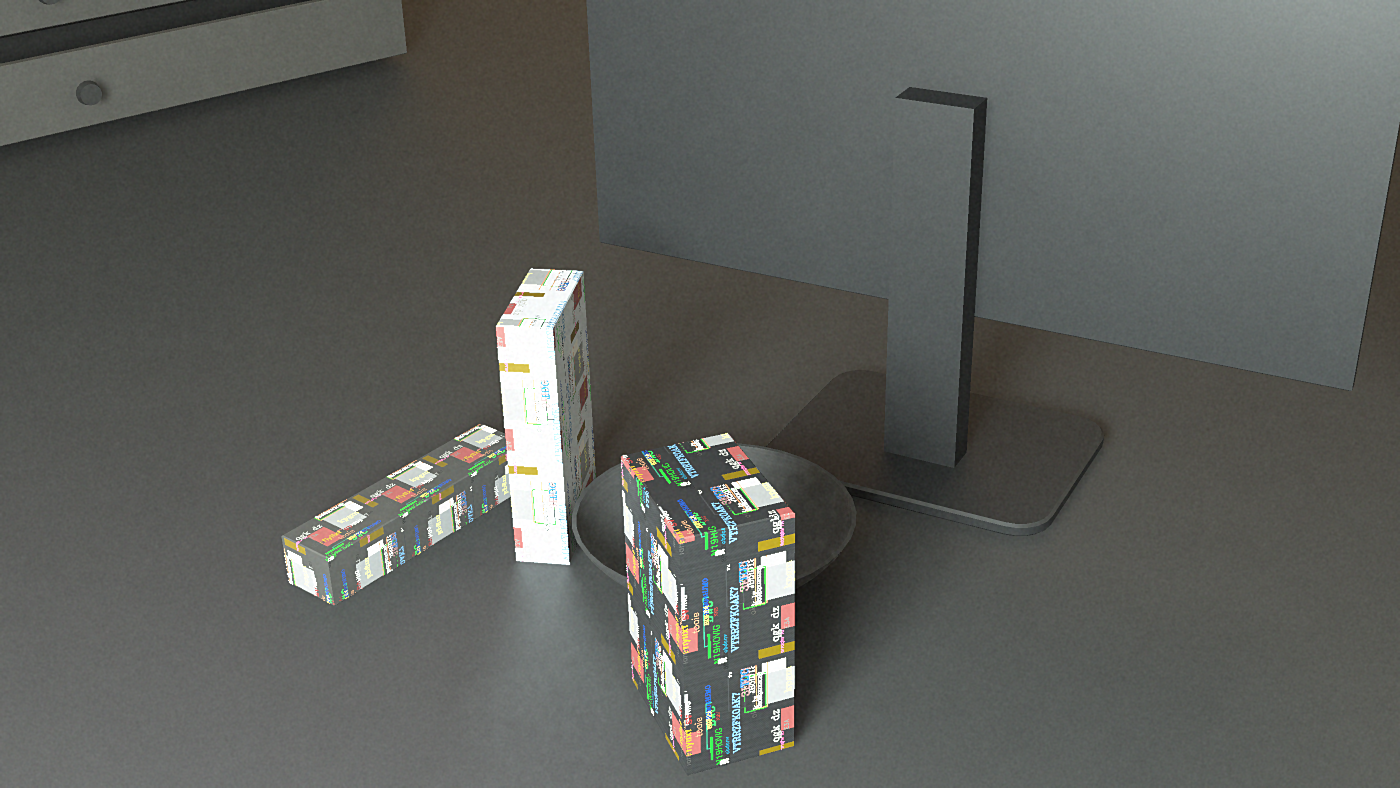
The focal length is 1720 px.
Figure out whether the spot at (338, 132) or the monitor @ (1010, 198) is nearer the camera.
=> monitor @ (1010, 198)
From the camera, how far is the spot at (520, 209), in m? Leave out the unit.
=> 1.7
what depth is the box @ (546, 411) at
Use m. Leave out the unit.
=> 1.1
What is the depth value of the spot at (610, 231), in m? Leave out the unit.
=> 1.3
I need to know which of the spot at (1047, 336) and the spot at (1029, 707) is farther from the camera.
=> spot at (1047, 336)
